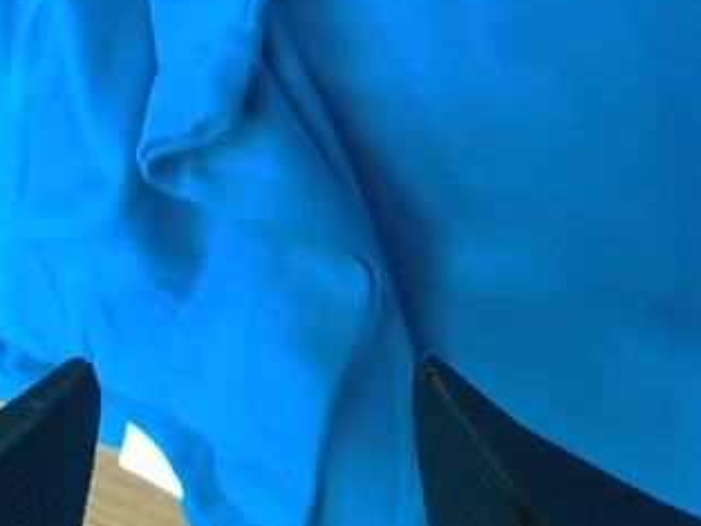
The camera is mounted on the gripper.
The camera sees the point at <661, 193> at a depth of 15.8cm.
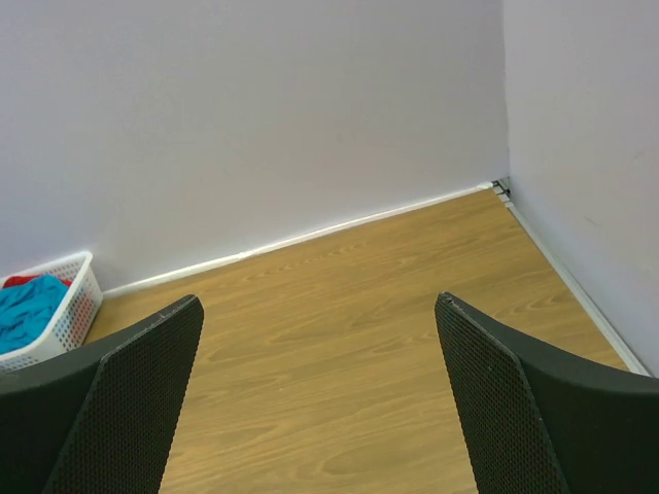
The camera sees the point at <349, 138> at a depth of 72.5cm.
